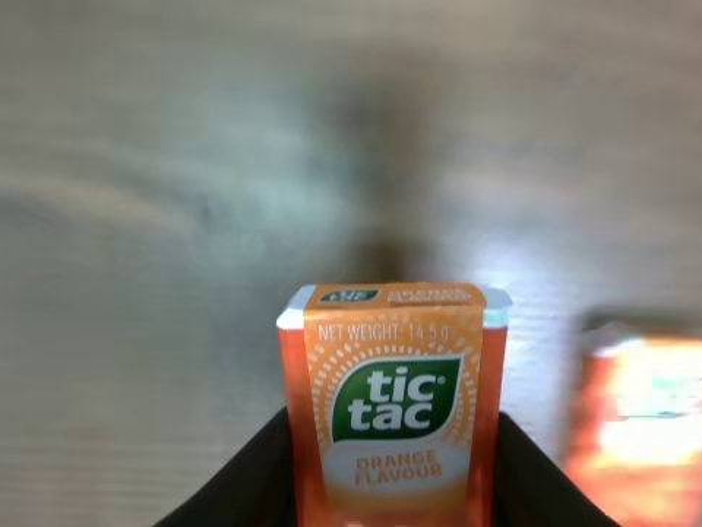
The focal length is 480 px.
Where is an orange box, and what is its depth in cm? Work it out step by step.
Location: (392, 346)
Opposite edges: (288, 404), (497, 404)
Apparent span = 497 - 288 = 209 px
Real span: about 3.5 cm
Distance from the camera = focal length * real span / apparent span = 480 * 3.5 / 209 = 8.0 cm
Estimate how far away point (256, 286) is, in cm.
13.5
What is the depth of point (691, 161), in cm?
12.9
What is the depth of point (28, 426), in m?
0.144
